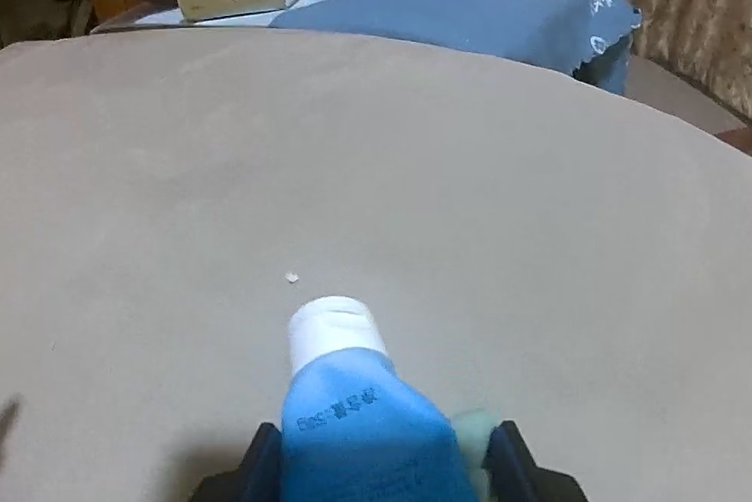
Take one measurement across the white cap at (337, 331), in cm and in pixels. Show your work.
Actual size ~ 2.7 cm
Opposite edges: (288, 341), (375, 325)
Size in pixels = sqrt((375 - 288)**2 + (341 - 325)**2) = 88 px
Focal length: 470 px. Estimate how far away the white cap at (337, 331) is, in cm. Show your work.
Distance = focal length * actual size / size in pixels = 470 * 2.7 / 88 = 14.4 cm
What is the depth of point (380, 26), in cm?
33.8
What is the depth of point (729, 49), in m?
1.234
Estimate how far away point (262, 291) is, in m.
0.164
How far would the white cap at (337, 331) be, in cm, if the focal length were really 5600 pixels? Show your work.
Distance = focal length * actual size / size in pixels = 5600 * 2.7 / 88 = 171.8 cm
